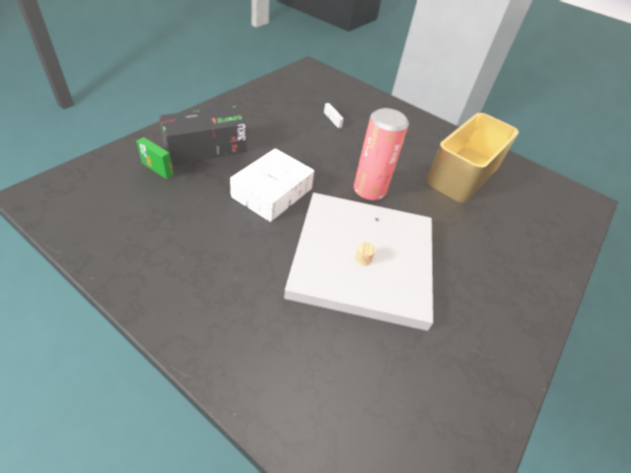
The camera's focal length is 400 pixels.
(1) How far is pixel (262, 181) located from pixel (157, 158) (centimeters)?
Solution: 16.2cm
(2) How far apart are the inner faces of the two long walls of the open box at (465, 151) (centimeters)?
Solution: 7.1cm
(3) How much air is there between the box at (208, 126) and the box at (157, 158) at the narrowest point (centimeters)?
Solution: 1.4cm
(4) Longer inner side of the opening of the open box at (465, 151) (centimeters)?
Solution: 15.2cm
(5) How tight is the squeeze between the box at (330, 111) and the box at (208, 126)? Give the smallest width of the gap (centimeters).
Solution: 18.7cm
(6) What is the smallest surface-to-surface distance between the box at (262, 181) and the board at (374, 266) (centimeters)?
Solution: 1.9cm
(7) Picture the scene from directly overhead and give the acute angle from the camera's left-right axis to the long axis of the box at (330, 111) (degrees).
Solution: 62 deg
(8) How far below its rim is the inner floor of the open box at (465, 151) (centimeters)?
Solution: 7.0cm
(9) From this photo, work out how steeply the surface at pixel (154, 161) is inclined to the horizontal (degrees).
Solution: 90 deg
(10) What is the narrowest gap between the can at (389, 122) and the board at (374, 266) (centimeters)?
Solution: 2.8cm
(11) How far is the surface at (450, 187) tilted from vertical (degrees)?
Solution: 0 deg
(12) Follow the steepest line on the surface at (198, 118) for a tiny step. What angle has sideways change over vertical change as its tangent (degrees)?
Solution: 90 deg
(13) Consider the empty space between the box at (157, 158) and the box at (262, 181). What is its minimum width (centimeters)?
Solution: 10.1cm
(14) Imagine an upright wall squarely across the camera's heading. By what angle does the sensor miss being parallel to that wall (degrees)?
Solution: 47 deg
